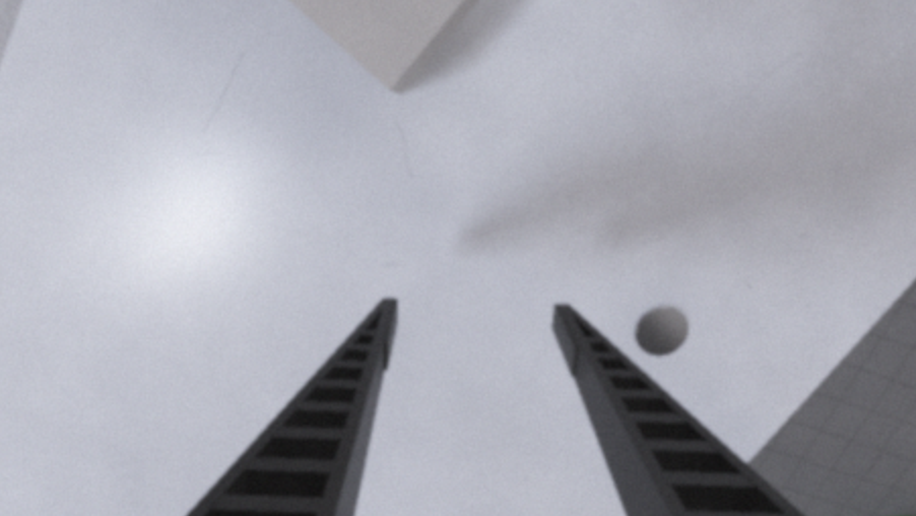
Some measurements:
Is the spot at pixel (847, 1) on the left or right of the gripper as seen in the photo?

right

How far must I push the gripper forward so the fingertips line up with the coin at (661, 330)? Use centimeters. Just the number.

4.4

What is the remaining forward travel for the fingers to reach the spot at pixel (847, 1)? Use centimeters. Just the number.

5.4

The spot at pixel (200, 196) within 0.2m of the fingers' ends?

yes

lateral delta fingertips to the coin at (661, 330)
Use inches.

3.1 to the right

